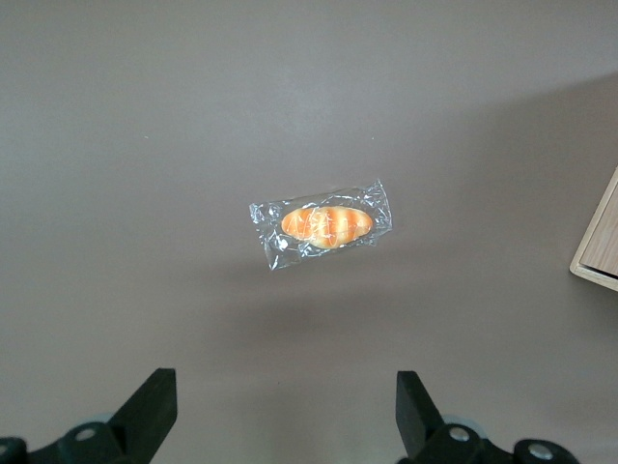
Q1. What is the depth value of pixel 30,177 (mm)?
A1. Depth: 544 millimetres.

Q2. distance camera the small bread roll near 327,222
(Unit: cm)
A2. The depth is 53.6 centimetres.

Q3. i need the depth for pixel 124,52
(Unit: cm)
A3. About 51.8 centimetres.

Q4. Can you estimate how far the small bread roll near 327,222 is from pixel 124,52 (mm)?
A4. Straight line: 370 millimetres.

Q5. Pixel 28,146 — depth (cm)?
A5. Depth: 53.7 centimetres.

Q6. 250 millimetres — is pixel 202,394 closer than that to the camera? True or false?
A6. False

